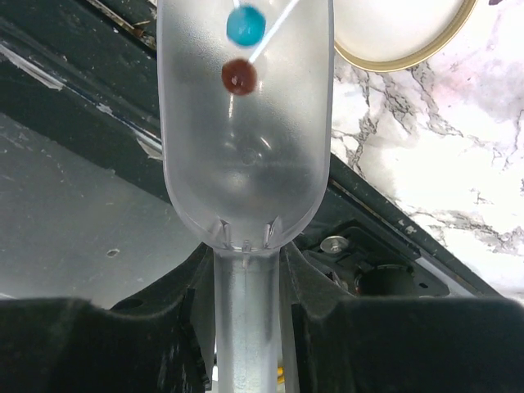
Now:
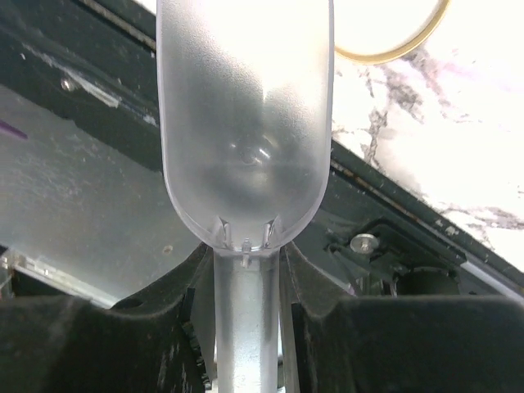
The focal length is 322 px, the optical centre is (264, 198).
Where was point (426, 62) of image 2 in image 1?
[425, 75]
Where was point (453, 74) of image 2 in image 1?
[447, 89]
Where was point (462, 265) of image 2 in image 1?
[416, 260]
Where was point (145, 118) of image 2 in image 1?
[99, 106]
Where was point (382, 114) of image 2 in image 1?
[374, 121]
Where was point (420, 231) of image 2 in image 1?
[386, 231]
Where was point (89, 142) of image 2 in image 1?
[15, 129]
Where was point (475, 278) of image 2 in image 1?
[425, 271]
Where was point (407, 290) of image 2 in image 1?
[369, 286]
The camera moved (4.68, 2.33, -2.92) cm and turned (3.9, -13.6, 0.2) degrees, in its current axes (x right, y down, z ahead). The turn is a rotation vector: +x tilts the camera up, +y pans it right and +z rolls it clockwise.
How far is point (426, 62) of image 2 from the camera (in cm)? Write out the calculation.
Match in image 1: (425, 75)
Lens distortion: small
Without the rotation = (425, 75) rotated by (-3.9, 13.6, -0.2) degrees = (529, 81)
Shift in x = 529 − 426 = 103 px
Pixels from centre = 529 − 264 = 265 px
Depth = (focal length × move right − pixels from centre × move ahead) ÷ shift = (322 × 4.68 − 265 × (-2.92)) ÷ 103 = (1506.96 − (-773.8)) ÷ 103 = 2280.76 ÷ 103 = 22.1 cm
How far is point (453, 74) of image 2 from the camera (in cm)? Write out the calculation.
Match in image 1: (447, 89)
Lens distortion: small
Without the rotation = (447, 89) rotated by (-3.9, 13.6, -0.2) degrees = (560, 94)
Shift in x = 560 − 453 = 107 px
Pixels from centre = 560 − 264 = 296 px
Depth = (focal length × move right − pixels from centre × move ahead) ÷ shift = (322 × 4.68 − 296 × (-2.92)) ÷ 107 = (1506.96 − (-864.32)) ÷ 107 = 2371.28 ÷ 107 = 22.2 cm
